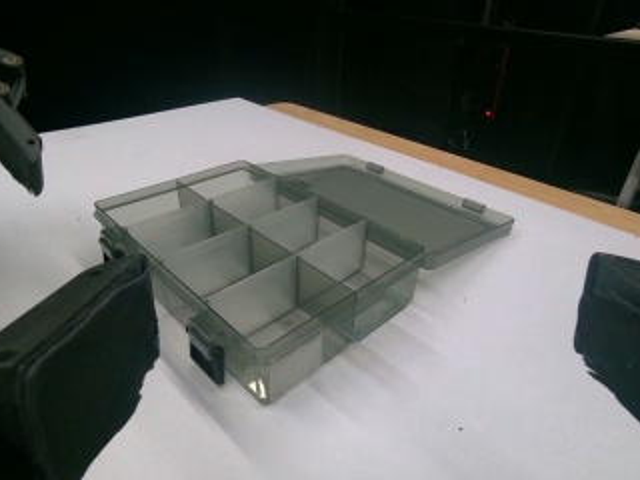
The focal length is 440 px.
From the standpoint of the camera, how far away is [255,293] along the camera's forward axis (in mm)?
244

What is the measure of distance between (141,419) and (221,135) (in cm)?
42.0

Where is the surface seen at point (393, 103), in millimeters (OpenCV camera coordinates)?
(313, -585, 1848)

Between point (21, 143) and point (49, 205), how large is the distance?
8.93 inches

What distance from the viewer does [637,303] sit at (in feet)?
0.23

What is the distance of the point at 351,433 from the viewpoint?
205 mm

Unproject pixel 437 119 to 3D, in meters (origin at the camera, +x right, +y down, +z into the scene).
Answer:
(0.488, -0.503, 1.797)

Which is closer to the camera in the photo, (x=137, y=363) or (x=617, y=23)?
(x=137, y=363)

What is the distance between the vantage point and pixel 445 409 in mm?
217

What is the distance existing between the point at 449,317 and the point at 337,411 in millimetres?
103

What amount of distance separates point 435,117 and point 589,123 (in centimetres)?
58.7

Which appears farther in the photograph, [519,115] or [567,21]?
[519,115]

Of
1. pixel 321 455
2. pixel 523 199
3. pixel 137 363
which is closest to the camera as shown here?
pixel 137 363

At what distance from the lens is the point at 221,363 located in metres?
0.21

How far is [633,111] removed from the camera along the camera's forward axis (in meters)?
1.59

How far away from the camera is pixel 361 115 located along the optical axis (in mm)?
1908

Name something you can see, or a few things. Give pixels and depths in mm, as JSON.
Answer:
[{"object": "box", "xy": [267, 271], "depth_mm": 245}]

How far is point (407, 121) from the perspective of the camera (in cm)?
185.5
